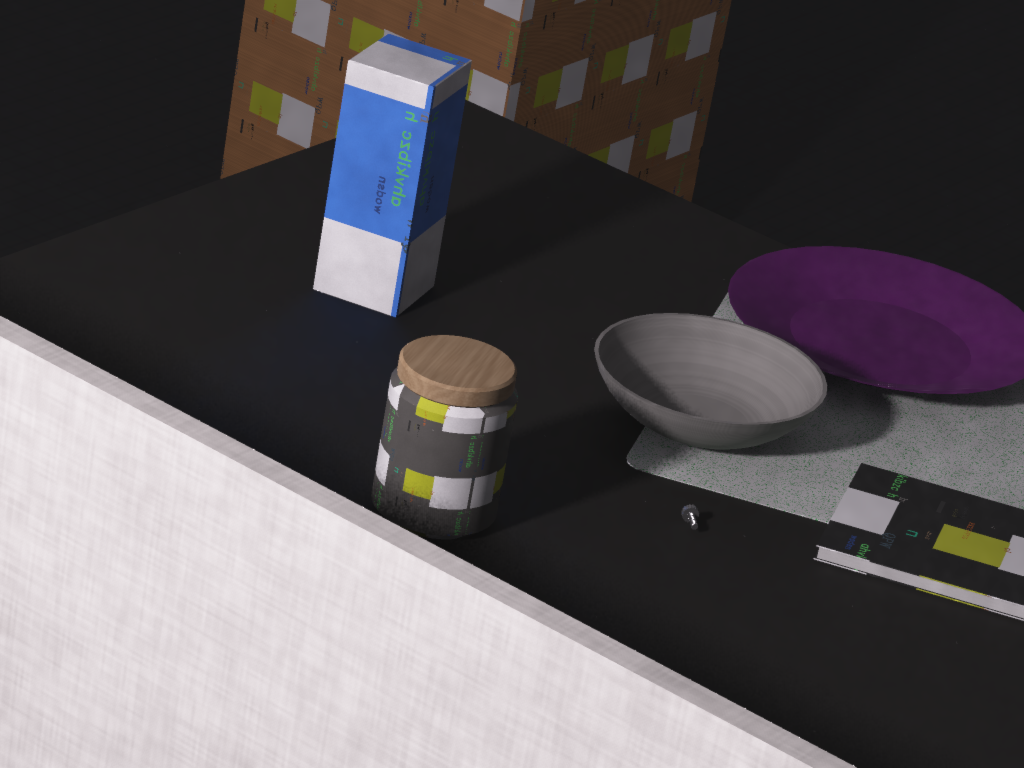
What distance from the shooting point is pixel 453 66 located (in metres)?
2.939

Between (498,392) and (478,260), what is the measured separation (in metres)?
0.457

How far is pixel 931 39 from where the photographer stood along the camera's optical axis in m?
6.278

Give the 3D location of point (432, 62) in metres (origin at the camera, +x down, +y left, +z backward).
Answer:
(-0.238, 0.059, -2.940)

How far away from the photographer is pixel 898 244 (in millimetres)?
5547

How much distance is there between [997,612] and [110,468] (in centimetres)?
66.1

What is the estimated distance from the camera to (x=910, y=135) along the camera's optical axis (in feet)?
19.389

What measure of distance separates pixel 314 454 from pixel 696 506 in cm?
27.1

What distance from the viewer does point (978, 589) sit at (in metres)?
2.726

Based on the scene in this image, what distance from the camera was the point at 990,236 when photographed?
5624 mm

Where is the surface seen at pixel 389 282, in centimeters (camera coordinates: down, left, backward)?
(-7.6, 9.2, -297.4)

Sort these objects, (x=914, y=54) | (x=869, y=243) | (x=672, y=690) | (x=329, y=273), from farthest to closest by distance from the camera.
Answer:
(x=914, y=54) → (x=869, y=243) → (x=329, y=273) → (x=672, y=690)

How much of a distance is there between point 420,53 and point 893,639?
0.598 metres

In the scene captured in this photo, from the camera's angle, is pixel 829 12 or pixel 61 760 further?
pixel 829 12

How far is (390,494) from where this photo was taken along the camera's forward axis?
2.686 meters

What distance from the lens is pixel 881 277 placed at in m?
3.156

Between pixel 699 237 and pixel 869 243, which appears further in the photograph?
pixel 869 243
